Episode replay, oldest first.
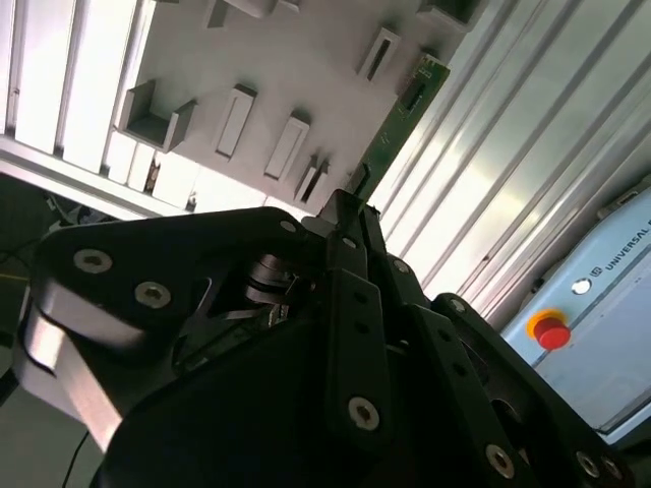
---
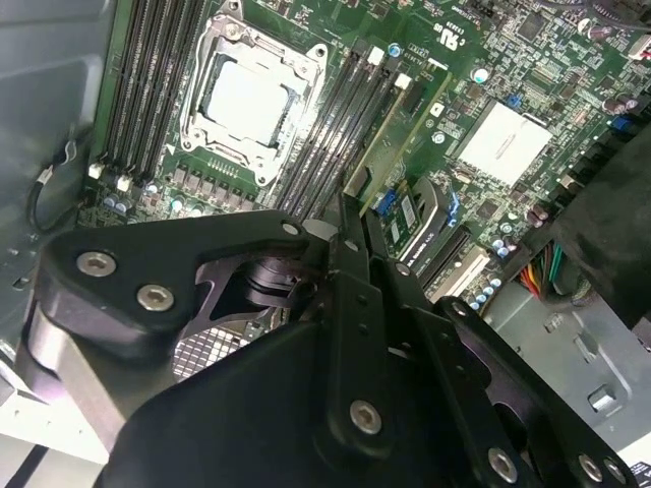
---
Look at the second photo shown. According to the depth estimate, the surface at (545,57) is 236mm from the camera.
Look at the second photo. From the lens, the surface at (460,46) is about 236mm away.
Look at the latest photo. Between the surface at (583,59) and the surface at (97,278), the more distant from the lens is the surface at (583,59).
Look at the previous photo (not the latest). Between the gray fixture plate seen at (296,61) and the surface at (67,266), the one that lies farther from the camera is the gray fixture plate seen at (296,61).
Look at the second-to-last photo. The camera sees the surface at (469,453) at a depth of 64mm.
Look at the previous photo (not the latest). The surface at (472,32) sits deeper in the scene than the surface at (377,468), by 233mm.
